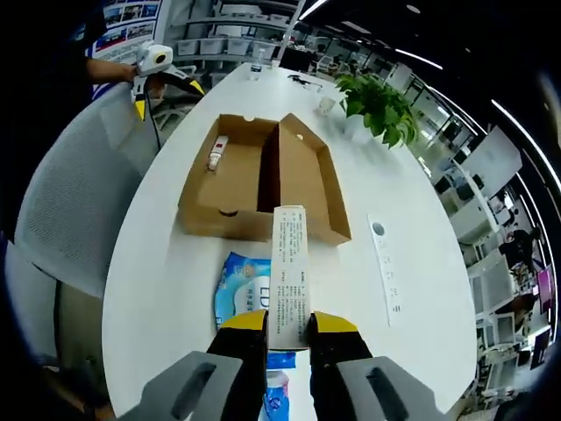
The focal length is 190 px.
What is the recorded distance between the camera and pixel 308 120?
2.162 ft

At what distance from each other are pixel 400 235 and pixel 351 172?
9.67 inches

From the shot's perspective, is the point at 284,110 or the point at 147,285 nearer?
the point at 147,285

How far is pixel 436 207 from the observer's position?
67.3 cm

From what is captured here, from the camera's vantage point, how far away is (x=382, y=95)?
46.0cm

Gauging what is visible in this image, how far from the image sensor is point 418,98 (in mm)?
3832

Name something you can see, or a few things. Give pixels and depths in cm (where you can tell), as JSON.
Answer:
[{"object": "grey mesh chair", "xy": [70, 202]}, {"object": "long white carton", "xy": [287, 276], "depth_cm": 12.2}, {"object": "white strip", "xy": [386, 281], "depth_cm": 37.6}]

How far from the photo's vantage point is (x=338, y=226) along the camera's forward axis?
0.377 meters

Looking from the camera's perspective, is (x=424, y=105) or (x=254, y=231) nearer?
(x=254, y=231)

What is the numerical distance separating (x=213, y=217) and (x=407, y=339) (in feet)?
1.585

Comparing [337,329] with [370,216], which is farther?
[370,216]

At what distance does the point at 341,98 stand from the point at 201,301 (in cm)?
139.8

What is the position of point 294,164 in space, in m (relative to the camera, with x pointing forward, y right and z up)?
(0.373, 0.013, 0.127)

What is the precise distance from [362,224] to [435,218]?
474mm

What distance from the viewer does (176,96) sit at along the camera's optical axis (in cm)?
120.0

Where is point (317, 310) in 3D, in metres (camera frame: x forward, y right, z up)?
(0.301, 0.051, -0.149)

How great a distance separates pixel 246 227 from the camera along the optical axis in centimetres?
28.7

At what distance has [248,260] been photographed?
0.269 meters
